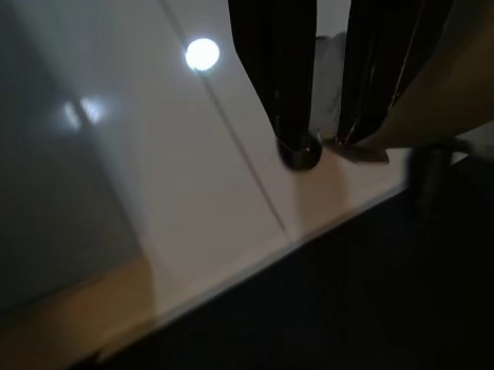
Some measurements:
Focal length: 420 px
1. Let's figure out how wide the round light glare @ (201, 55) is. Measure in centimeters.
5.5 cm
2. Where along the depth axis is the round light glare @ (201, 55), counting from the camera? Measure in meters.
0.673 m
